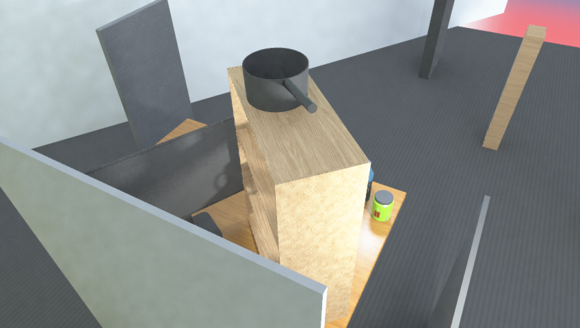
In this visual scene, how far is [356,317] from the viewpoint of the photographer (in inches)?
90.22

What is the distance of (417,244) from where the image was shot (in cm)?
265.2

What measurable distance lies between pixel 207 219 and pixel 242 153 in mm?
391

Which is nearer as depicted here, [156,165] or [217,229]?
[156,165]

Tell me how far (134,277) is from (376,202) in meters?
0.917

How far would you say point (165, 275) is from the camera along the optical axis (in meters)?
1.130

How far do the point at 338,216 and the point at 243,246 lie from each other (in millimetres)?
693

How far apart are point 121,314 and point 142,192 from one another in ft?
2.321

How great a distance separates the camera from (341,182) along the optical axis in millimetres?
885

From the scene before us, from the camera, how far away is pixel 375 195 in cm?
158.9

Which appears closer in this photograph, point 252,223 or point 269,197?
point 269,197

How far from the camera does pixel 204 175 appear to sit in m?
1.448

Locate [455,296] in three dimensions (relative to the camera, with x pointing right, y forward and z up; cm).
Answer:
(55.5, 134.0, -44.3)

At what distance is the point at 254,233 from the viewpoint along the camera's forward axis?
5.233 ft

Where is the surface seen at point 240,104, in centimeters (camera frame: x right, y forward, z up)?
(-15.9, 128.6, 19.0)

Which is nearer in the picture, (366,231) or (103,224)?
(103,224)

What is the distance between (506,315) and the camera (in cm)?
228.2
